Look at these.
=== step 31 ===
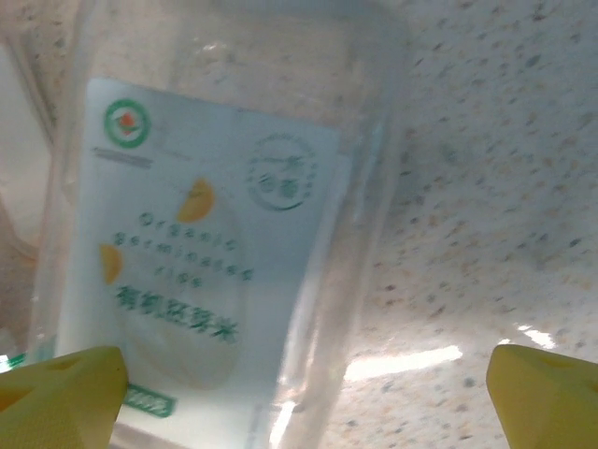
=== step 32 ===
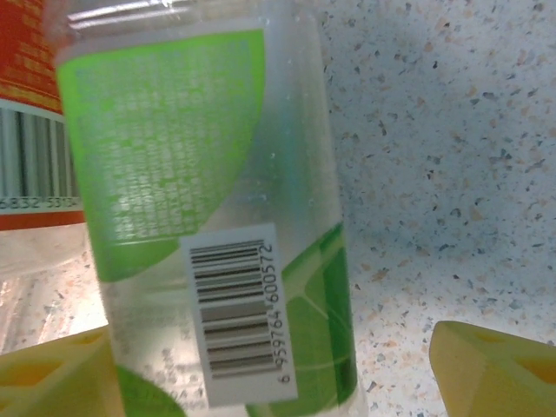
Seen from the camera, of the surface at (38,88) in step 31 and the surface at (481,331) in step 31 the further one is the surface at (38,88) in step 31.
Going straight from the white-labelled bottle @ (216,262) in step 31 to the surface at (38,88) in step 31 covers 12 centimeters.
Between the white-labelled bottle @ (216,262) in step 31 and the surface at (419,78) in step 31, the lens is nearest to the white-labelled bottle @ (216,262) in step 31.
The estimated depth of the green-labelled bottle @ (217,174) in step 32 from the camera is 6 centimeters.
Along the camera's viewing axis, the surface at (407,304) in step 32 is 12 centimeters out.
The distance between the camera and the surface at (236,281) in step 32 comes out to 6 centimeters.
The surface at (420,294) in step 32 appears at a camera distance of 12 centimeters.
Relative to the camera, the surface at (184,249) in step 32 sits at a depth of 6 centimeters.
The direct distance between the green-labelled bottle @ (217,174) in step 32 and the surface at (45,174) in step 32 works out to 5 centimeters.
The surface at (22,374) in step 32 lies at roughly 7 centimeters from the camera.
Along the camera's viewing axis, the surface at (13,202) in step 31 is 16 centimeters out.
